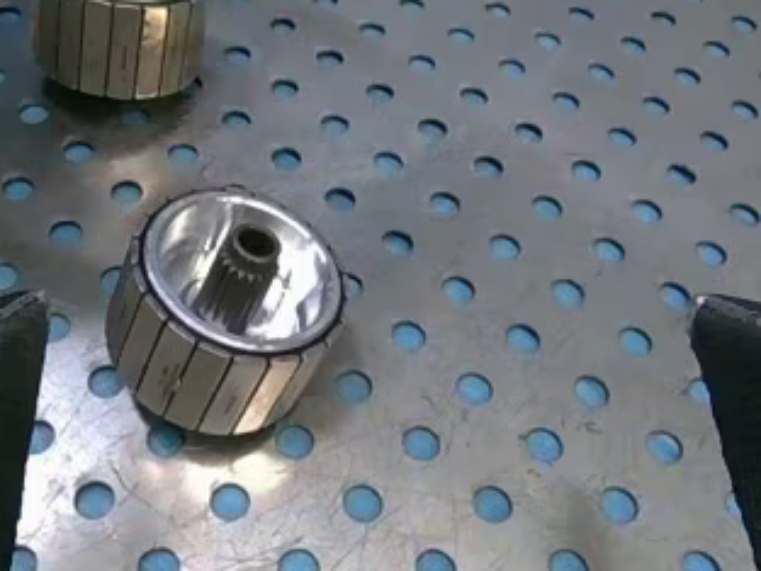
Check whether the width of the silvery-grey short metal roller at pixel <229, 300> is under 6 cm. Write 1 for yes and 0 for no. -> 1
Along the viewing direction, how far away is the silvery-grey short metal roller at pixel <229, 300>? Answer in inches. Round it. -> 6 in
